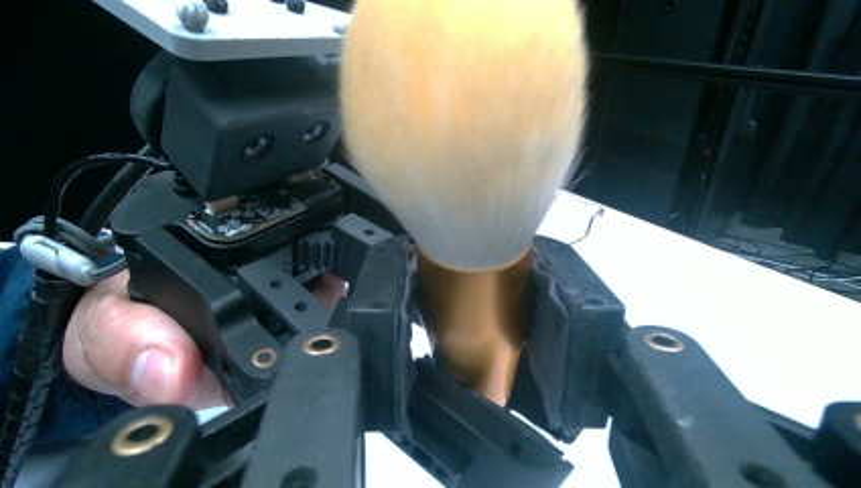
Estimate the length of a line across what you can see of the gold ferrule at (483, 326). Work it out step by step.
Actual size ≈ 2.0 cm
Endpoints: (426, 328), (524, 326)
Apparent size = sqrt((524 - 426)^2 + (328 - 326)^2) = 98 px
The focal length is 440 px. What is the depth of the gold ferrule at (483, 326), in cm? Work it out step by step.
Distance = focal length * actual size / apparent size = 440 * 2.0 / 98 = 9.0 cm
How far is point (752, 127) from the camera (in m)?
1.31
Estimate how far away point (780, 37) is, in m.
1.42
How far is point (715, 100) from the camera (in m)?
1.31
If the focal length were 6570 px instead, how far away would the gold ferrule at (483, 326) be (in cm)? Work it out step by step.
Distance = focal length * actual size / apparent size = 6570 * 2.0 / 98 = 134.1 cm
